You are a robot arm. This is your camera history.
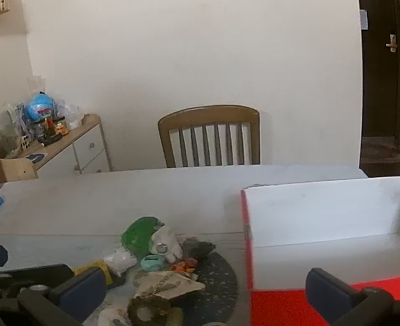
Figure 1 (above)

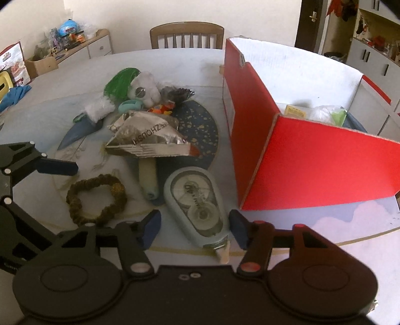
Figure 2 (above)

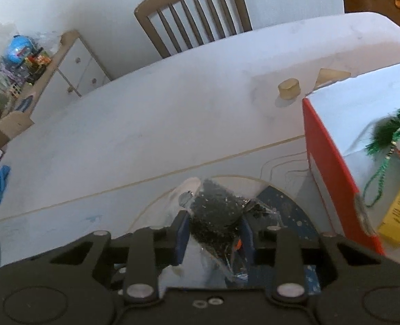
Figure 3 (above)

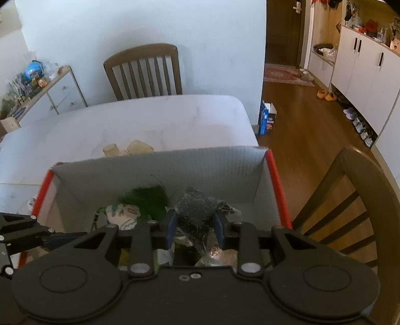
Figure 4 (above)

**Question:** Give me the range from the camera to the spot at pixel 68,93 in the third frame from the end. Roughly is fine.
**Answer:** 36 cm

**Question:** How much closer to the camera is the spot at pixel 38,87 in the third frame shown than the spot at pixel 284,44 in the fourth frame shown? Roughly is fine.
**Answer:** 131 cm

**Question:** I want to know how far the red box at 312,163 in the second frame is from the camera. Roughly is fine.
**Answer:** 11 cm

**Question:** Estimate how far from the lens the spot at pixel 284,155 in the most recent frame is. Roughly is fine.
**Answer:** 127 cm

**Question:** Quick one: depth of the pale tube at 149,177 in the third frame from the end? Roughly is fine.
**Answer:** 17 cm

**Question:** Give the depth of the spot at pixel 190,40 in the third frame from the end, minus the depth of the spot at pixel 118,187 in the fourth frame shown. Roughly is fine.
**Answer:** 73 cm

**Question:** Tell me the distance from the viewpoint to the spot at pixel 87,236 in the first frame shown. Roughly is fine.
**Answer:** 58 cm

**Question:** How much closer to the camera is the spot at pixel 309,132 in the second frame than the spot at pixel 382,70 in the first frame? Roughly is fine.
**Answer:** 247 cm

